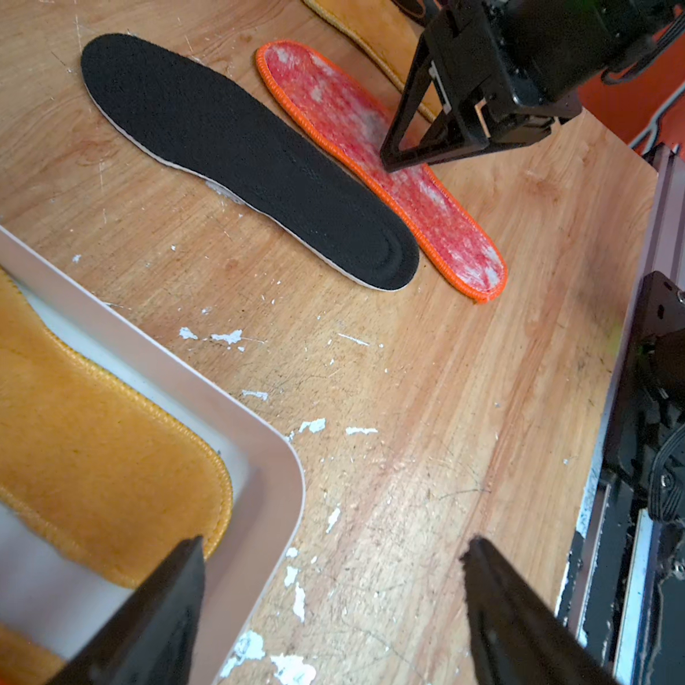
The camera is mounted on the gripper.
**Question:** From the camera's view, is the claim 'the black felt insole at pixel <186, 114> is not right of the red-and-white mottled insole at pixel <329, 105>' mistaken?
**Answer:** no

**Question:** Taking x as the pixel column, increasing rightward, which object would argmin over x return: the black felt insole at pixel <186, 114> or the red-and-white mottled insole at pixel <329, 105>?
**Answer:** the black felt insole

